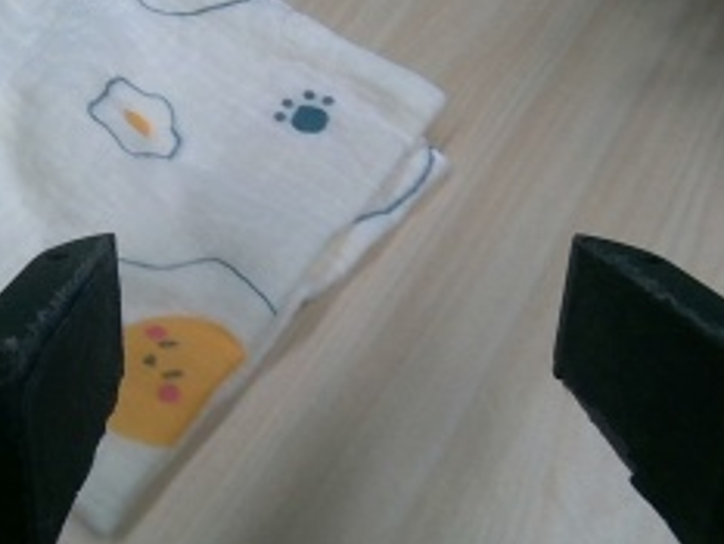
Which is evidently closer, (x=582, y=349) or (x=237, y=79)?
(x=582, y=349)

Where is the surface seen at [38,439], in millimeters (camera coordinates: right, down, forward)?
(-33, 17, 67)

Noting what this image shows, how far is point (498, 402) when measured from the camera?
0.587 feet

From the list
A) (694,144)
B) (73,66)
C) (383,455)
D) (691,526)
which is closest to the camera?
(691,526)

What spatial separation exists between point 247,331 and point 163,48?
9.9cm

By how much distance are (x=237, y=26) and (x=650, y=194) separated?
0.452 ft

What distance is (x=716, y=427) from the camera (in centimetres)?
7.6

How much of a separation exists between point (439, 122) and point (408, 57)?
2.9 cm

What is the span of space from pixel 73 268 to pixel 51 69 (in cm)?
13.3

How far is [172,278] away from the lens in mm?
171

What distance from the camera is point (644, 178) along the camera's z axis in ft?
0.713

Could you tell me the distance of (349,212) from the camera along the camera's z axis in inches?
7.45

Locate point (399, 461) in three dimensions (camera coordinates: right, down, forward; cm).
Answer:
(0.9, 4.6, 16.9)

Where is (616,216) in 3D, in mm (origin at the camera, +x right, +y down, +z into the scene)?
(75, -17, 210)

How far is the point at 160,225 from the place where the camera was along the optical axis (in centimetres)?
17.6

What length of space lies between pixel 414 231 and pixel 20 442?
14.7 cm

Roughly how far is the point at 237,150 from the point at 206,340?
0.059 m

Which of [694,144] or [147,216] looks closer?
[147,216]

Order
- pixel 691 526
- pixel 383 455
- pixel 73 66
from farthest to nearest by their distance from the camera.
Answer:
pixel 73 66 → pixel 383 455 → pixel 691 526

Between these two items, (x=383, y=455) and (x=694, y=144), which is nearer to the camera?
(x=383, y=455)

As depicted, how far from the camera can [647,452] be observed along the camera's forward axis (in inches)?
3.41

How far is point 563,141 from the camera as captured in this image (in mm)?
221

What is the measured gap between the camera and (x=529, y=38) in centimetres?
24.2
